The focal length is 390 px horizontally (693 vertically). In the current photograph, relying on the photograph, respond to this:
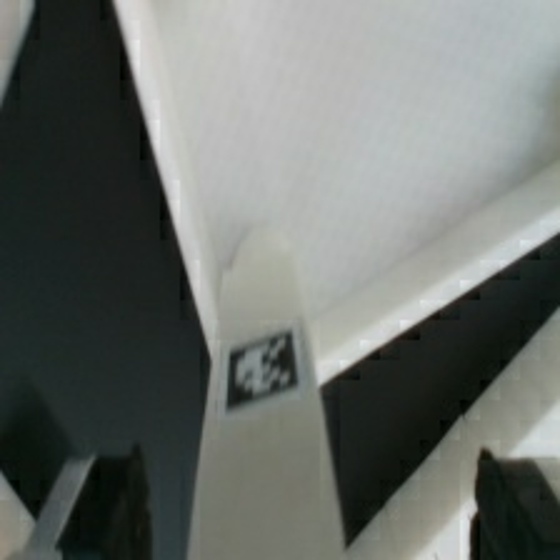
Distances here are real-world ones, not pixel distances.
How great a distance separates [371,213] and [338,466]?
0.274 feet

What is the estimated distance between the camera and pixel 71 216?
187mm

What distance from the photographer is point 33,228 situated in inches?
7.35

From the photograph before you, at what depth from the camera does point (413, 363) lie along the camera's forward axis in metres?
0.212

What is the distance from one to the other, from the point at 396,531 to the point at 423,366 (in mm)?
52

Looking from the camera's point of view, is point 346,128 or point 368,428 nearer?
point 346,128

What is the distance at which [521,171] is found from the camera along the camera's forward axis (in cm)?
19.3

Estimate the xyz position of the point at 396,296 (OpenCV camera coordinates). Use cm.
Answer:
(5.2, 0.5, 18.4)

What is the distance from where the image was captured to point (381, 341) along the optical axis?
0.173 metres

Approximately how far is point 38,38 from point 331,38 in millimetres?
127

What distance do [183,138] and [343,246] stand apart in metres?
0.081

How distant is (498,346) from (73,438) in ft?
0.748

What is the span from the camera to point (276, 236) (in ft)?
0.632

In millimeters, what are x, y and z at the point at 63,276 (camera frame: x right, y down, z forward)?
(-107, 0, 192)

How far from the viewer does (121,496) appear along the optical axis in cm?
7.6

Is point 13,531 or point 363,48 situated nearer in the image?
point 363,48

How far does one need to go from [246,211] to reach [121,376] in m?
0.082

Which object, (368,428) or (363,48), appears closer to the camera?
(363,48)

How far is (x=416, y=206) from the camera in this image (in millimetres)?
193

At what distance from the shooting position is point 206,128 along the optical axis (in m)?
0.181

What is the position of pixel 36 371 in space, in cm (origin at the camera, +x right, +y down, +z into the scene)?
(-12.6, 2.7, 20.1)
